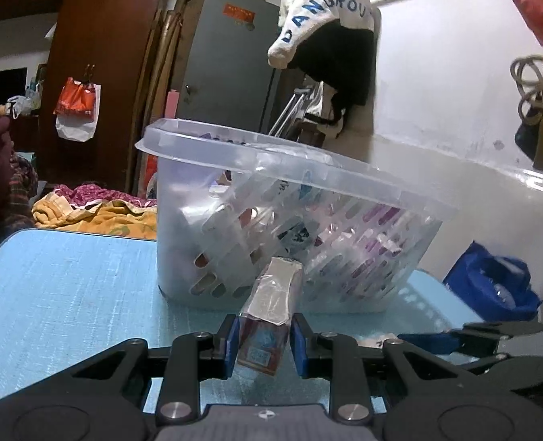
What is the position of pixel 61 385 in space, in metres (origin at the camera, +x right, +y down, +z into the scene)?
(-0.054, 0.041, 0.055)

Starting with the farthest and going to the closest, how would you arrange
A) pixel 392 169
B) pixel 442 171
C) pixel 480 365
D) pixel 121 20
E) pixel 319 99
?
pixel 121 20
pixel 319 99
pixel 392 169
pixel 442 171
pixel 480 365

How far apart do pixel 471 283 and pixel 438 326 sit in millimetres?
402

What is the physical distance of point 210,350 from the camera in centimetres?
9.6

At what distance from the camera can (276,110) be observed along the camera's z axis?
2624 millimetres

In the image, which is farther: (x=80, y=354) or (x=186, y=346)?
(x=80, y=354)

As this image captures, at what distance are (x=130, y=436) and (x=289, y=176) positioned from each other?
160 millimetres

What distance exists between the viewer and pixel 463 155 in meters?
0.787

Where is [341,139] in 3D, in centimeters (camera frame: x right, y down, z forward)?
(35.2, -41.2, 145.3)

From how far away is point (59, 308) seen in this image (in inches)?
6.90

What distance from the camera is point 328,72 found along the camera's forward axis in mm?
1161

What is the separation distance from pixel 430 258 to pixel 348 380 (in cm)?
95.6

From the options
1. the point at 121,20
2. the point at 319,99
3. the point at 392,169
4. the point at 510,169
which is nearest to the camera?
the point at 510,169

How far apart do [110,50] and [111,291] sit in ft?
7.473

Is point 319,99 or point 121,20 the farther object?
point 121,20

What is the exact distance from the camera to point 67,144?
6.090ft

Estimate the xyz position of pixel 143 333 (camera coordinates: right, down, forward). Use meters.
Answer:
(-0.089, 0.077, 0.183)

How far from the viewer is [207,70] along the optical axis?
231.9 cm

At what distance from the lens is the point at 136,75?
187.8 centimetres

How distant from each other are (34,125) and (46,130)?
13.9 centimetres

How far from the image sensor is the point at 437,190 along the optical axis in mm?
882

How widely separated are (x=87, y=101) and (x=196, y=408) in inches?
92.12

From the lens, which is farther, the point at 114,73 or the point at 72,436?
the point at 114,73
